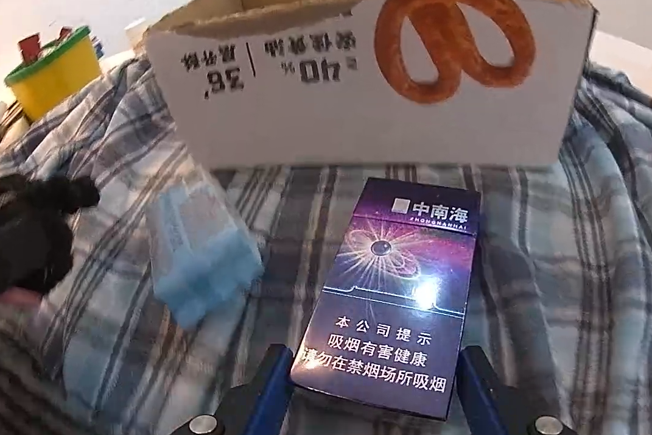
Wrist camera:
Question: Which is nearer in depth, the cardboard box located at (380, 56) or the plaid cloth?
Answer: the plaid cloth

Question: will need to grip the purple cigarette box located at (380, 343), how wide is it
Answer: roughly 45 mm

